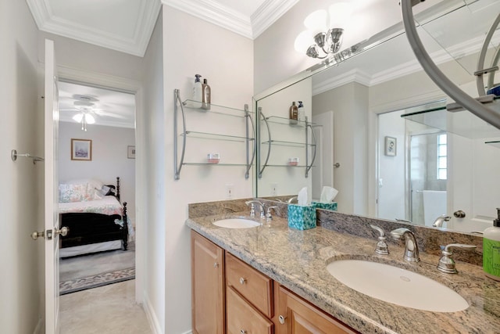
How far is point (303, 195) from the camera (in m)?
1.538
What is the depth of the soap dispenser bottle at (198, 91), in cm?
167.9
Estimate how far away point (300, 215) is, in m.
1.401
